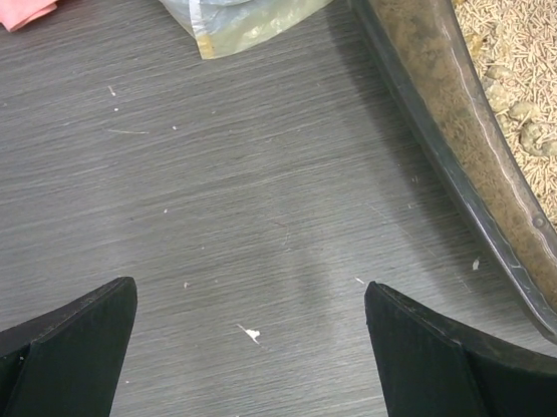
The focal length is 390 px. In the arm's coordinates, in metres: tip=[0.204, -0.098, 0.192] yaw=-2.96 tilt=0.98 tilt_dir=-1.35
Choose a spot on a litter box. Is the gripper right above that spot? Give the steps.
Litter box: pixel (413, 37)
Where the gripper would land: (264, 283)
Error right in the picture ≈ 0.096 m
Error up in the picture ≈ 0.157 m
Picture right, in the arm's axes = (cos(yaw), sin(yaw)) = (cos(-2.96), sin(-2.96)) = (-0.984, -0.181)
Picture up, in the arm's axes = (-sin(yaw), cos(yaw)) = (0.181, -0.984)
Move = error right * picture right + error up * picture up = 0.096 * (-0.984, -0.181) + 0.157 * (0.181, -0.984) = (-0.066, -0.172) m
Goal = tip + move = (0.204, -0.098) + (-0.066, -0.172) = (0.138, -0.270) m
Length of the move = sqrt((-0.066)^2 + (-0.172)^2) = 0.184 m
Lined up (within 0.02 m)? 0.184 >= 0.02, so no
